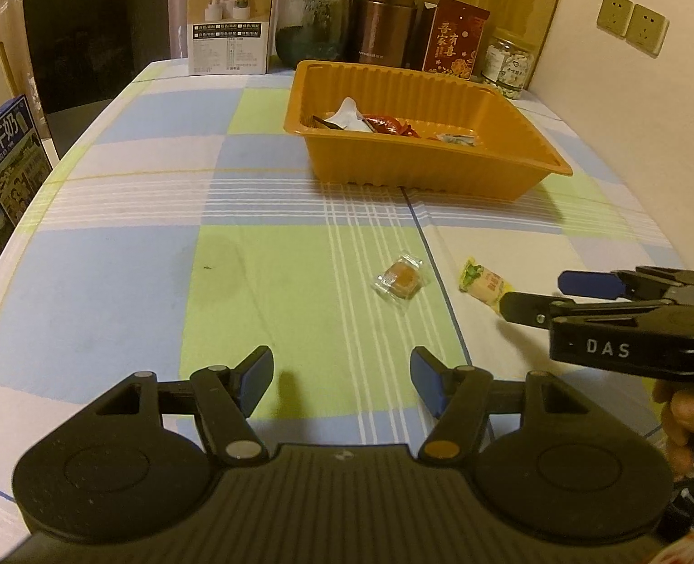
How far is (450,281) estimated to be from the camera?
0.806ft

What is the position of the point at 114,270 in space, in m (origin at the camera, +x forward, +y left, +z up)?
(0.205, 0.169, 0.007)

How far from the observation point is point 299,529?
4.2cm

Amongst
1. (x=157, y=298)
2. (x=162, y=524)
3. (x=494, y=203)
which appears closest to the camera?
(x=162, y=524)

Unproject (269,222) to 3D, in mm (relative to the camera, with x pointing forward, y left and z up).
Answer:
(256, 60, 46)

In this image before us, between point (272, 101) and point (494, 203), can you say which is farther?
point (272, 101)

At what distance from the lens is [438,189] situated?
31.0 cm

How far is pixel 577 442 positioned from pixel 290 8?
1.961 ft

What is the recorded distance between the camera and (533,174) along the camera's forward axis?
274 mm

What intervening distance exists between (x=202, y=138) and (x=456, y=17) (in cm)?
48.0

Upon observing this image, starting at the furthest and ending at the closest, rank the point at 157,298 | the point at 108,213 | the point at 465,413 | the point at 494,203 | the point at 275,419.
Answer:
the point at 494,203
the point at 108,213
the point at 157,298
the point at 275,419
the point at 465,413

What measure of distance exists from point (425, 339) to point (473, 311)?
0.153 feet

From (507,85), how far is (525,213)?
0.420 meters

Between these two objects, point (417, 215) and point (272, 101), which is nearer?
point (417, 215)

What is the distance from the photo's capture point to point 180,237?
0.233 metres

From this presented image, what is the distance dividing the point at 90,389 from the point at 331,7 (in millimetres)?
566

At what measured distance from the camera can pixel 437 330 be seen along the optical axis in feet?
0.714

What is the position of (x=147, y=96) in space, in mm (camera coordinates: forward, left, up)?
(383, 295, 271)

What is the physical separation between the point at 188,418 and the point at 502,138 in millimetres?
424

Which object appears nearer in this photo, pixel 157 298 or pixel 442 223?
pixel 157 298

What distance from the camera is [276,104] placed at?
38.9 cm

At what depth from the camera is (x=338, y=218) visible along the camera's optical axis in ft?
0.888

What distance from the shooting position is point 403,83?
0.376 meters
